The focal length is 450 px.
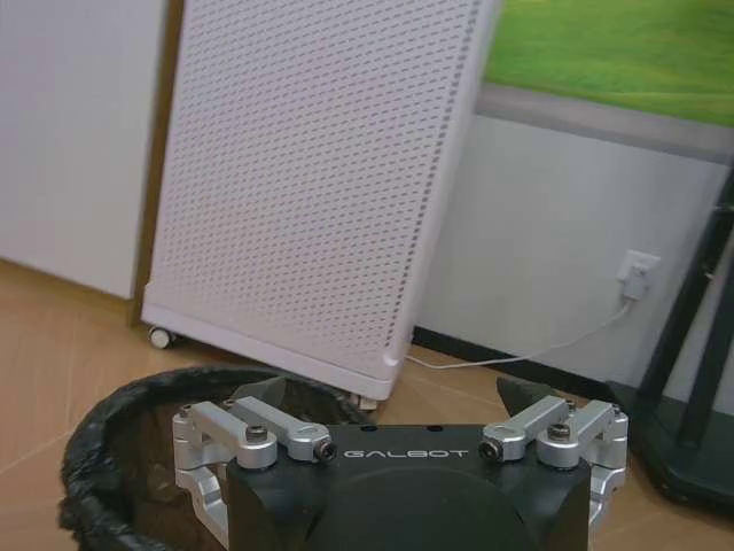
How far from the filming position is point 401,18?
75.2cm

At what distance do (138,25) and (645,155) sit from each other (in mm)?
1218

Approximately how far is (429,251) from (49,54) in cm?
90.8

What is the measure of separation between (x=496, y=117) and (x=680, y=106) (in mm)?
445

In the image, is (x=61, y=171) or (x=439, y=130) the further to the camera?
(x=61, y=171)

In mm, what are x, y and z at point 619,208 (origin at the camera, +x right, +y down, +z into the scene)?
(669, -197, 1192)

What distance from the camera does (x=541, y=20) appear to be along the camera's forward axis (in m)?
1.16

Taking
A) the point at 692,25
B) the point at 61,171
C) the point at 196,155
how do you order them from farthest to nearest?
the point at 692,25 > the point at 61,171 > the point at 196,155

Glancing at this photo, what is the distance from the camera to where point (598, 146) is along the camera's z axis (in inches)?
46.41

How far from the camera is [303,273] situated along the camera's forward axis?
2.864 ft

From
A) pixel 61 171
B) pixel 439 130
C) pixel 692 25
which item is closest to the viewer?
pixel 439 130

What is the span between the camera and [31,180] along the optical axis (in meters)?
1.03

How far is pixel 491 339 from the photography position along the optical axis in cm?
134.0

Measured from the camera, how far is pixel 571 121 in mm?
1184

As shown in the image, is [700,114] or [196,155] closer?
[196,155]

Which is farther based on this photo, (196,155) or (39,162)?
(39,162)

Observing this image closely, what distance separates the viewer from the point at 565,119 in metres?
1.19

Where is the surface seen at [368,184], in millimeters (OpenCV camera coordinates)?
(1, -177, 813)

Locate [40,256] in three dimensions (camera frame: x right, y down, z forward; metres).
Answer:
(-0.774, -0.061, 1.060)

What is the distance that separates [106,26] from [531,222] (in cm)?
110.5

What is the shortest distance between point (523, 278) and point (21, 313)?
49.33 inches

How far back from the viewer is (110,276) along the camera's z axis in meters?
1.02

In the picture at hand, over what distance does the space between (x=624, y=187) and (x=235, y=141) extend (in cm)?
98.3
